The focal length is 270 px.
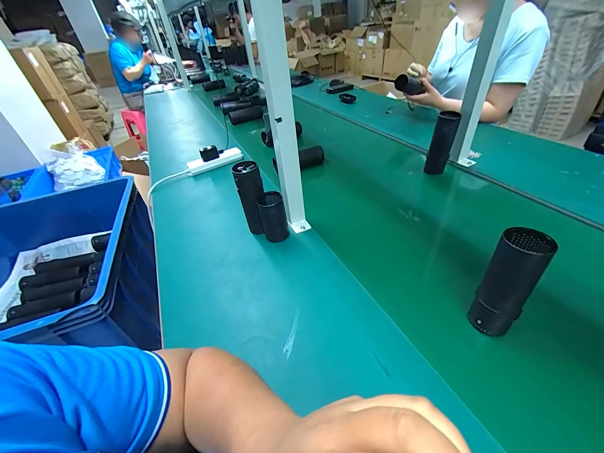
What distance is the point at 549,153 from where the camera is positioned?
0.78 meters

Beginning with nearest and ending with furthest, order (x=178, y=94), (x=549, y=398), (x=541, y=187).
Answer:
(x=549, y=398), (x=541, y=187), (x=178, y=94)

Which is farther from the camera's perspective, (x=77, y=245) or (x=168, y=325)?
(x=77, y=245)

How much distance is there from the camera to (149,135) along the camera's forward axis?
4.592 feet

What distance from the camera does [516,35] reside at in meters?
0.86

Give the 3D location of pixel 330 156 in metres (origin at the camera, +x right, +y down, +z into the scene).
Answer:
(0.095, -0.235, 0.904)

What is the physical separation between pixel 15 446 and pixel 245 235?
0.48 metres

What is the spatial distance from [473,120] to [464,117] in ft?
0.07

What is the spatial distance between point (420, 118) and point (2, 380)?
4.699 feet

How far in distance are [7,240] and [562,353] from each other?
1.51 metres

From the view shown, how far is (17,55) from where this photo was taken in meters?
1.67

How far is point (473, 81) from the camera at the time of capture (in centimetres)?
67.0

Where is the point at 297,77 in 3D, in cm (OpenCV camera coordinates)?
(-2.6, -98.0, 176.0)

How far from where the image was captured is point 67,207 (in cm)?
93.1

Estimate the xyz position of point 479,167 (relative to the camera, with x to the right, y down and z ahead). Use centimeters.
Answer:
(50.7, -16.8, 76.4)

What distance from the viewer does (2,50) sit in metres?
1.56

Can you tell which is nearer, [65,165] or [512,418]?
[512,418]

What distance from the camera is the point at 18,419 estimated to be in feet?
0.52

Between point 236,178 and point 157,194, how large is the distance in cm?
43.3

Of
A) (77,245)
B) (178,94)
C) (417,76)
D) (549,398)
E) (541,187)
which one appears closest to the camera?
(549,398)

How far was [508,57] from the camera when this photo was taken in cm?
89.1

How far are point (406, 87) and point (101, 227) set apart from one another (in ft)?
3.97

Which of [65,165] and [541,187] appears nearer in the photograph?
[541,187]
